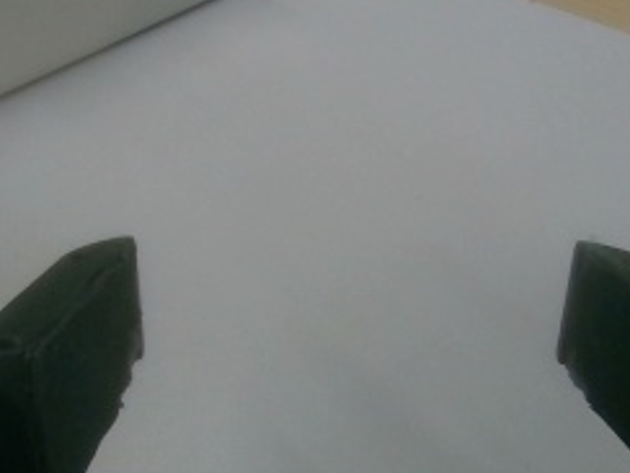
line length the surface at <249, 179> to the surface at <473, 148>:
11.5 cm
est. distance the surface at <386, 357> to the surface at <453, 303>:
3.7 cm
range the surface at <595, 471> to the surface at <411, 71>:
23.3 cm
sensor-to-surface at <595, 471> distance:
18.2 cm
